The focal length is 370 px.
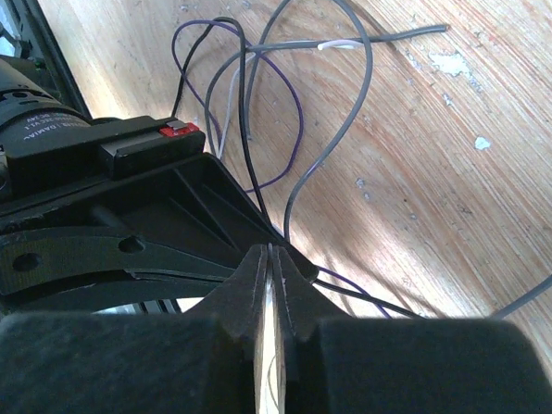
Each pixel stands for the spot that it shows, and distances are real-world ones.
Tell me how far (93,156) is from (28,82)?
0.080 m

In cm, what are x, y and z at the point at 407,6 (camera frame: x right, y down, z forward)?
(5.7, -8.7, 15.6)

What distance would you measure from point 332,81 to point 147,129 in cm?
9.2

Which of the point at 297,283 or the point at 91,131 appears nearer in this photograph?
the point at 297,283

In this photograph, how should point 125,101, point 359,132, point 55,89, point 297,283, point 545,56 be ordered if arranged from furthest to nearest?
point 55,89, point 125,101, point 359,132, point 545,56, point 297,283

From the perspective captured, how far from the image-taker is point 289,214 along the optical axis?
0.672ft

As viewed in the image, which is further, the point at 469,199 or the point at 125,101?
the point at 125,101

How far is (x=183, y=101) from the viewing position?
0.263 meters

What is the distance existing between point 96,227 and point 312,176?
10.9 centimetres

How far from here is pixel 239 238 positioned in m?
0.162

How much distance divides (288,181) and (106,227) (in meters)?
0.104

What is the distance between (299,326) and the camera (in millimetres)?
70

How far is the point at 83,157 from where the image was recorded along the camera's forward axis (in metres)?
0.141

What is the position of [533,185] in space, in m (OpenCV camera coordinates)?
(0.095, -0.008, 0.132)

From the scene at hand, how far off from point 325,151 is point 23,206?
13.2cm

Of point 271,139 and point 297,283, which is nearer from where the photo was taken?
point 297,283

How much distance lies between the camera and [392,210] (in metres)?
0.168

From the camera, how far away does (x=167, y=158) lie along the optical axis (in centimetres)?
16.3

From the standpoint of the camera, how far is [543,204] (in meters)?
0.130

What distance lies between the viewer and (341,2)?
17.6cm

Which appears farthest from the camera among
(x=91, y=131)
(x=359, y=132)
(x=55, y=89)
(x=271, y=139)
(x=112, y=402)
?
(x=55, y=89)

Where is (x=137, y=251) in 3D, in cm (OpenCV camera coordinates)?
(-5.2, 1.7, 13.7)

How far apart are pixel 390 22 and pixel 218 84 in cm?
11.7
